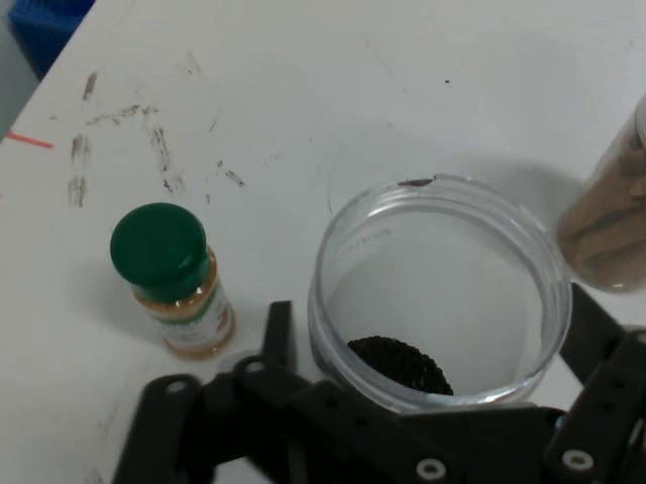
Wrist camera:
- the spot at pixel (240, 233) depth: 354 mm
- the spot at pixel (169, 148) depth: 382 mm
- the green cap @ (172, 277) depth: 235 mm
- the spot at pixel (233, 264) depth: 345 mm
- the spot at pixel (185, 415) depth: 119 mm
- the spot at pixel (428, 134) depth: 389 mm
